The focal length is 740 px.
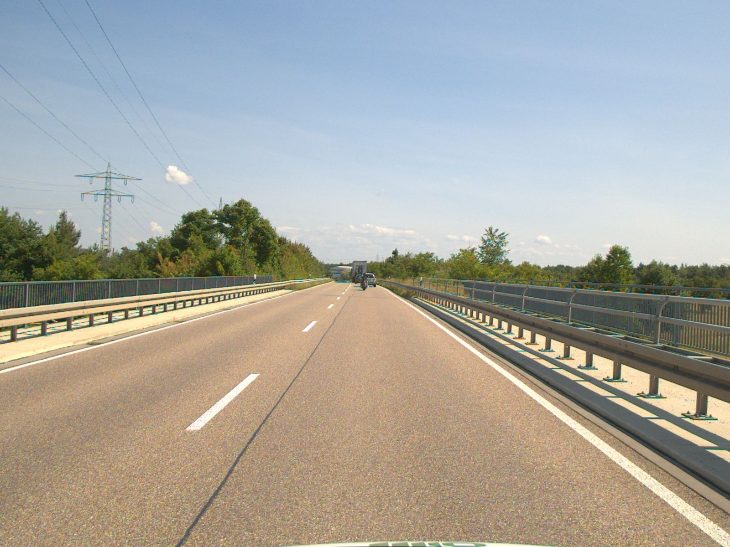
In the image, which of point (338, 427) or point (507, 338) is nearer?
point (338, 427)

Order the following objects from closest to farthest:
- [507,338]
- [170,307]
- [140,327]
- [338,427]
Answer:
1. [338,427]
2. [507,338]
3. [140,327]
4. [170,307]

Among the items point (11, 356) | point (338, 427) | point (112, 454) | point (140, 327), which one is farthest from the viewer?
point (140, 327)

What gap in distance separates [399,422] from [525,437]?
128cm

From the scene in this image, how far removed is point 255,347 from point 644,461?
32.6 feet

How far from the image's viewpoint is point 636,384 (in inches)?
380

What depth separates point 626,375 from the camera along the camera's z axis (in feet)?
33.6

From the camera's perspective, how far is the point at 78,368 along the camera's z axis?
11476 millimetres

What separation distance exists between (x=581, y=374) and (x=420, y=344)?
206 inches

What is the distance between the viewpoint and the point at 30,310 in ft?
47.0

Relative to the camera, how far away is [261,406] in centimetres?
843

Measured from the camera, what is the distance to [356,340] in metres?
16.2

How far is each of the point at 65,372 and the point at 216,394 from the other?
328 cm

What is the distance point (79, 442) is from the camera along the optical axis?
6603 millimetres

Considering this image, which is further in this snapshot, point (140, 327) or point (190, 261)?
point (190, 261)

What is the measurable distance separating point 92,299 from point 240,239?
170ft

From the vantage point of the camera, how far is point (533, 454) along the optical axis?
6.22 metres

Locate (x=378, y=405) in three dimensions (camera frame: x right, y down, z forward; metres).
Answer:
(0.15, 1.43, 8.31)

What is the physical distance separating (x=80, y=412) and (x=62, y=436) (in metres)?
1.07

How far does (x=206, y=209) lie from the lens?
243 ft

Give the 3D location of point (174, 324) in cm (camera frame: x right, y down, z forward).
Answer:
(-529, 135, 2075)

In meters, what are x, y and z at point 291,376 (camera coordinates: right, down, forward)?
(-1.05, 1.42, 10.69)

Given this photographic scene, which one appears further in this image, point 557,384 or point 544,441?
point 557,384
